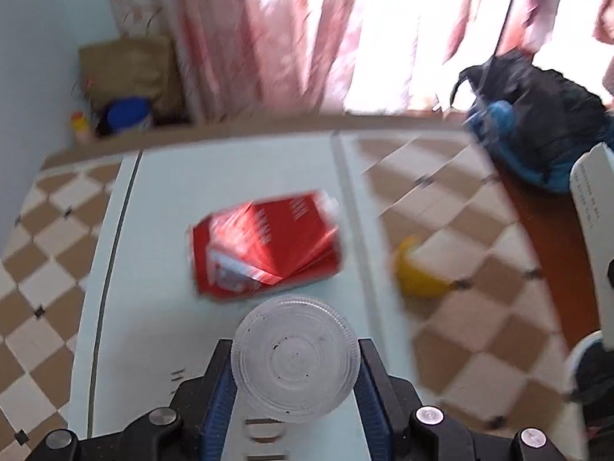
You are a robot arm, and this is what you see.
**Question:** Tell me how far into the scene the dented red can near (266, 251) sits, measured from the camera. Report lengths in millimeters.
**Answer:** 241 millimeters

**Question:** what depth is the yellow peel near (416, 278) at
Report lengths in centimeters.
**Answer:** 25.8 centimeters

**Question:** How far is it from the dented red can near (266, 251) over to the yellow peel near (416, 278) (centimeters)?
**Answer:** 11.4 centimeters

